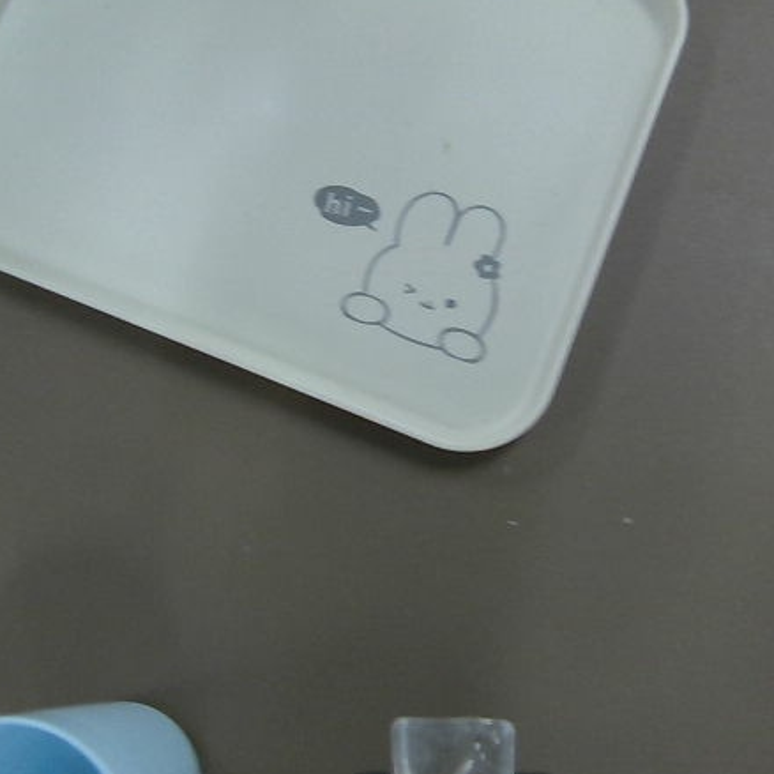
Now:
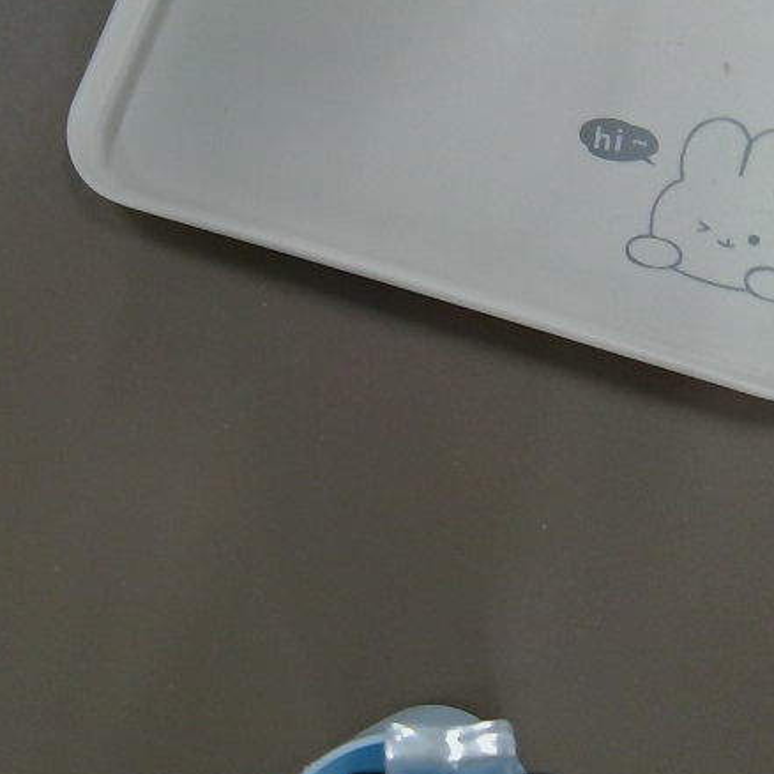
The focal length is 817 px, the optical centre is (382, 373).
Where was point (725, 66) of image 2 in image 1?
[446, 146]
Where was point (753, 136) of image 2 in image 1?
[461, 211]
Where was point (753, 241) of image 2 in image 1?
[451, 304]
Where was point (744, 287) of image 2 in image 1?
[438, 345]
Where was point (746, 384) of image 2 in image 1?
[419, 432]
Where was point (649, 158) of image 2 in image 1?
[371, 224]
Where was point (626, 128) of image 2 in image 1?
[354, 195]
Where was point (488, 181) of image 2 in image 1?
[232, 236]
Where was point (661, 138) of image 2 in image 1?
[383, 207]
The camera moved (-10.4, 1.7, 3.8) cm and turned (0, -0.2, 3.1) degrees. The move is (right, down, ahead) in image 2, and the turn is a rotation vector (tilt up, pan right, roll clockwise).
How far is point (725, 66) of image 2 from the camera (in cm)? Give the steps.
In image 1: (446, 146)
Lens distortion: small
Without the rotation = (446, 146) rotated by (0, 0.2, -3.1) degrees = (436, 143)
Disparity in x = 436 - 725 = -289 px
Pixels from centre = 436 - 382 = 54 px
Depth = (focal length × move right - pixels from centre × move ahead) / disparity = (817 × (-10.4) - 54 × 3.8) / (-289) = (-8496.8 - 205.2) / (-289) = -8702 / (-289) = 30.1 cm
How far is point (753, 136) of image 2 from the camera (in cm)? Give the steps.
In image 1: (461, 211)
Lens distortion: small
Without the rotation = (461, 211) rotated by (0, 0.2, -3.1) degrees = (455, 207)
Disparity in x = 455 - 753 = -298 px
Pixels from centre = 455 - 382 = 73 px
Depth = (focal length × move right - pixels from centre × move ahead) / disparity = (817 × (-10.4) - 73 × 3.8) / (-298) = (-8496.8 - 277.4) / (-298) = -8774.2 / (-298) = 29.4 cm
